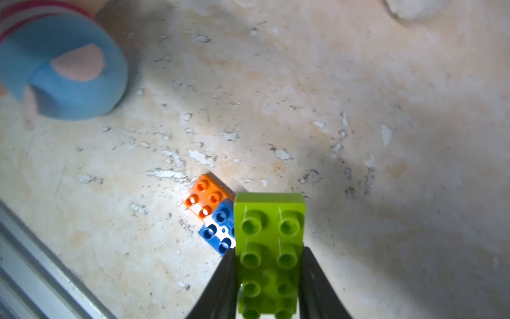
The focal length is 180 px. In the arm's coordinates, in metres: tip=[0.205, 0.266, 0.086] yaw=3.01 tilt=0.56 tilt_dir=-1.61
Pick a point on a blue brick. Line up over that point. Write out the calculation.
Blue brick: pixel (217, 229)
Going straight down, the gripper lands at: (263, 257)
Error right in the image ≈ -0.040 m
Error up in the image ≈ -0.001 m
Image right, in the arm's axes = (cos(yaw), sin(yaw)) = (cos(3.01), sin(3.01)) = (-0.991, 0.131)
Image up, in the arm's axes = (-sin(yaw), cos(yaw)) = (-0.131, -0.991)
Move = error right × image right + error up × image up = -0.040 × (-0.991, 0.131) + (-0.001) × (-0.131, -0.991) = (0.040, -0.004) m
Goal = tip + move = (0.205, 0.266) + (0.040, -0.004) = (0.245, 0.262) m
Distance to move = √(0.040² + (-0.004)²) = 0.040 m
Lined up before the move (within 0.02 m)? 0.040 ≥ 0.02, so no
